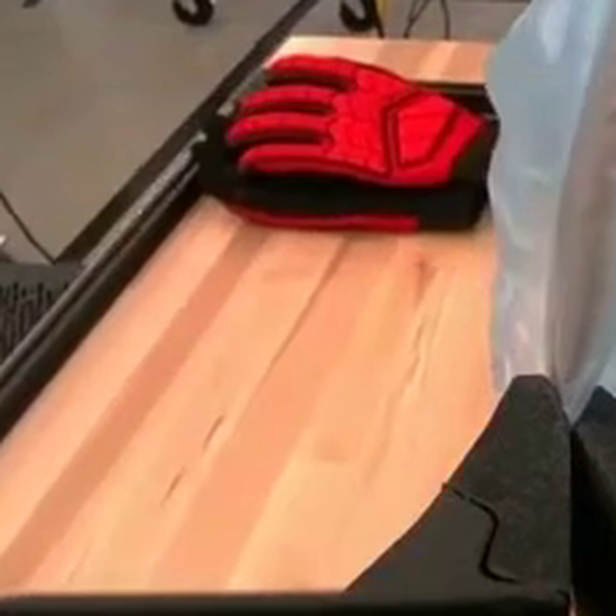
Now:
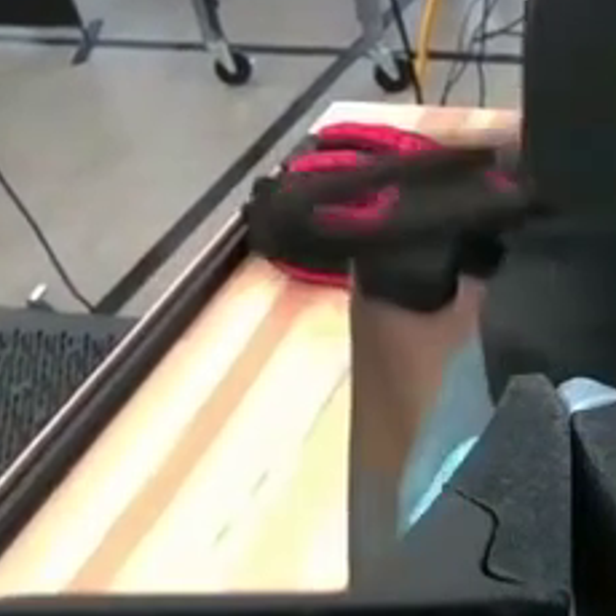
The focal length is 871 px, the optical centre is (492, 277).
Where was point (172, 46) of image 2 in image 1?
out of view
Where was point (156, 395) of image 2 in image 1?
[106, 342]
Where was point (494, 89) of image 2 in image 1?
[459, 22]
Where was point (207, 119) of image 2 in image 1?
[168, 61]
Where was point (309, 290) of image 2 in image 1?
[266, 232]
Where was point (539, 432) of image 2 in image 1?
on the gripper
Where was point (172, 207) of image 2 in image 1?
[134, 154]
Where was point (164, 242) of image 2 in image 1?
[127, 189]
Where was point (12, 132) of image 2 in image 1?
out of view
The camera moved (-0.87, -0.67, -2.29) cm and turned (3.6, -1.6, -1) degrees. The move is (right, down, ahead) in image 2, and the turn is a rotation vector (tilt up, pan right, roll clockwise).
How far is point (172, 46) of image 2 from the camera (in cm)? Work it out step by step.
In image 1: out of view, so can't triangulate
Estimated depth ≈ 318.0 cm
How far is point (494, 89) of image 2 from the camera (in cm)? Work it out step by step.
In image 1: (459, 22)
Lens distortion: small
With the camera's turn undone = (459, 22) rotated by (-3.6, 1.6, 1) degrees = (488, 80)
Parallax in y = 80 − 89 = -9 px, too small to triangulate
Estimated depth ≈ 254.0 cm
